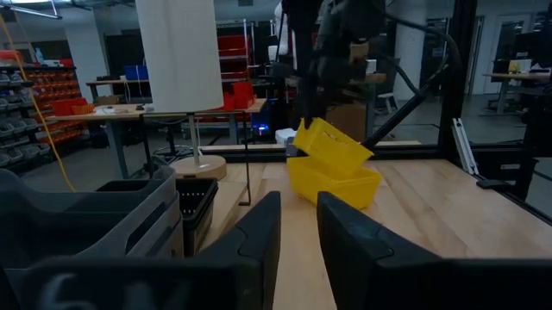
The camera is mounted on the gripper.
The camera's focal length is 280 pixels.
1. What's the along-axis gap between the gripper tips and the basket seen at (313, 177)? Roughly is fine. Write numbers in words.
Three hundred seventy-eight millimetres.
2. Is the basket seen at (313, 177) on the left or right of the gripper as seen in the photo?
Right.
